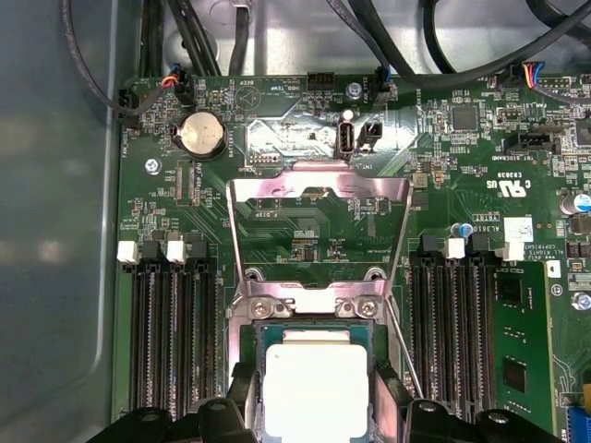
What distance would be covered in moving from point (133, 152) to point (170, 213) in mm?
34

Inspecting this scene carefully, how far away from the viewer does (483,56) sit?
0.188 metres

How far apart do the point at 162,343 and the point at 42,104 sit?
0.344 ft

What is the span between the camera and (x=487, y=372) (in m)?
0.156

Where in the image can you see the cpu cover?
(319,180)

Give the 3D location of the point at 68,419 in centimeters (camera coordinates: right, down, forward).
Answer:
(-8.5, 7.3, 13.6)

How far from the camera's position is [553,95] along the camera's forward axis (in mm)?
156

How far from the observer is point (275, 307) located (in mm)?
159

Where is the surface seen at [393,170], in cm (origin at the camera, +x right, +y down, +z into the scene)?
(4.7, -2.6, 17.0)

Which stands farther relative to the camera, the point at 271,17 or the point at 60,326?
the point at 271,17

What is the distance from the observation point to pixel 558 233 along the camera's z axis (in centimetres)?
16.7

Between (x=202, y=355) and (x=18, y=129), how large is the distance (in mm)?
110

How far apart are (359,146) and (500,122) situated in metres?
0.068

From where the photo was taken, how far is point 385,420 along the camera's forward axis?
0.403ft

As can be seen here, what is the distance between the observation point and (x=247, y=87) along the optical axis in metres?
0.175

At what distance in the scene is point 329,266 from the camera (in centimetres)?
16.6

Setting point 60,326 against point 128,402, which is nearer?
point 60,326
